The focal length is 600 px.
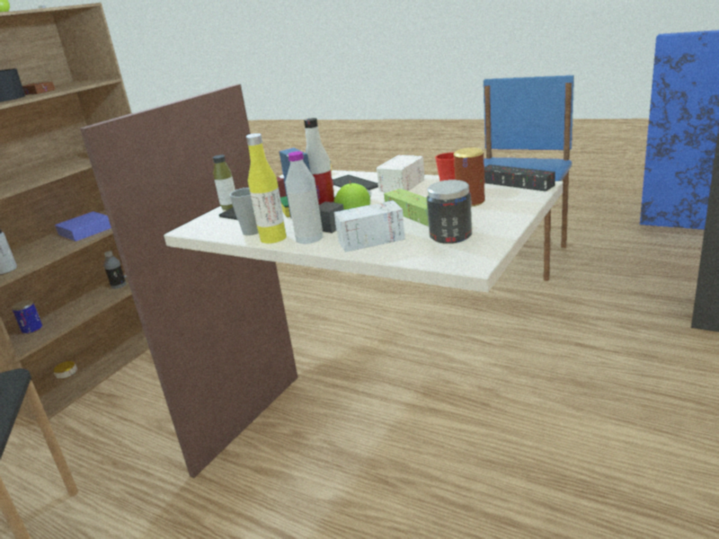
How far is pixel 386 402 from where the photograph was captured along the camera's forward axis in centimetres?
208.6

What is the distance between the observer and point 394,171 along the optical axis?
1.49 m

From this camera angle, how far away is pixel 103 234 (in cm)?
236.4

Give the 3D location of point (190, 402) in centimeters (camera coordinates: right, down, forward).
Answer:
(-51.3, 40.4, 180.6)

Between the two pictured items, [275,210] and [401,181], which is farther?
[401,181]

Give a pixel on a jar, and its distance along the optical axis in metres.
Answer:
[449, 212], 1.151 metres

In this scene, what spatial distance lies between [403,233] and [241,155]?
83.8 cm

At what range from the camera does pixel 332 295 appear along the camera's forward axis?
2.88m

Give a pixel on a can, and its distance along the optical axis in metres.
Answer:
(471, 172), 1.323 metres

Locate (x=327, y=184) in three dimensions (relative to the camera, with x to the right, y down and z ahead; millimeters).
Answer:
(-73, -193, 1358)

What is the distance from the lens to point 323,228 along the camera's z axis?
132.3cm

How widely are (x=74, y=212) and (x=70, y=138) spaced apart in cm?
30.8

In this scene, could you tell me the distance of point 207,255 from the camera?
70.54 inches

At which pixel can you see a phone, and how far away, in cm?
[354, 180], 163.3 cm

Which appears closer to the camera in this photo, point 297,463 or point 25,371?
point 25,371

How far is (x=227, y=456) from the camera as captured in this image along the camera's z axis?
1933 millimetres

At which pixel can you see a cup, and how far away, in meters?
(244,211), 1.330 meters

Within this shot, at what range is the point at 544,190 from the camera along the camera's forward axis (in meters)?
1.39

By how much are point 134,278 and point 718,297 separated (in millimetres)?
2000

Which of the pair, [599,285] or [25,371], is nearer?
[25,371]

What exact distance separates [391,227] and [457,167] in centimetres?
24.4
